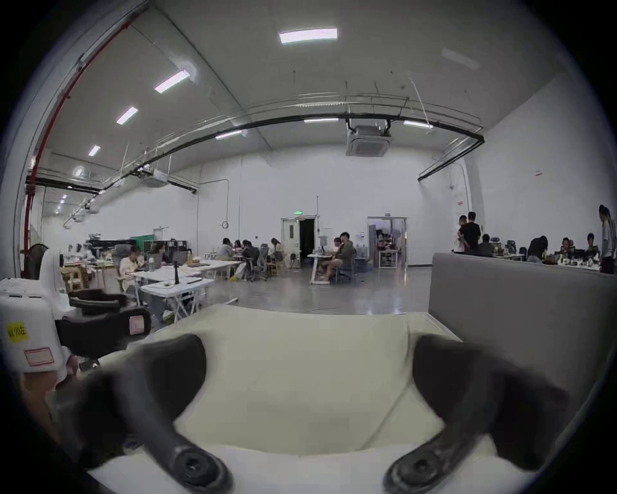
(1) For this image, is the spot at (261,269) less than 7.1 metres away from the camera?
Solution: Yes.
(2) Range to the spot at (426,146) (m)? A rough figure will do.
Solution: 6.19
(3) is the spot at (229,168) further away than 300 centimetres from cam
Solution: Yes.
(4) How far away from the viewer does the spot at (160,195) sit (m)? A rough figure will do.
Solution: 8.15
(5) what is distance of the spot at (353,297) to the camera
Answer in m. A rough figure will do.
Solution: 3.54
